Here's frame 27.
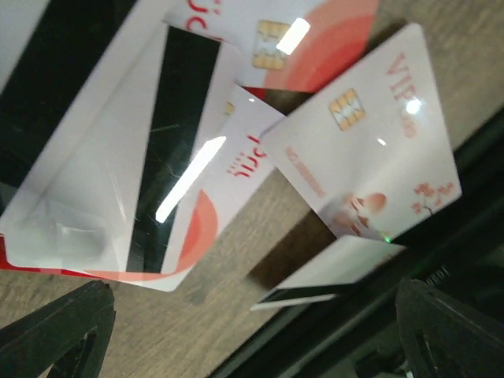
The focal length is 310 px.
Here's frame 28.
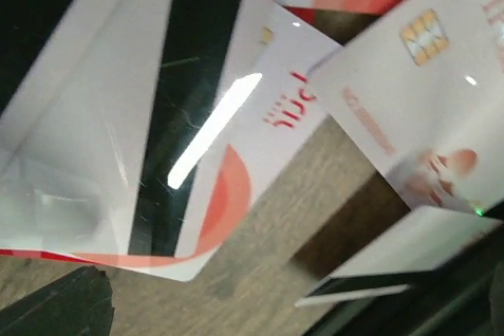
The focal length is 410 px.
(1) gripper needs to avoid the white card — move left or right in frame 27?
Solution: left
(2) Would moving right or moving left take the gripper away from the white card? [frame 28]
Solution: left
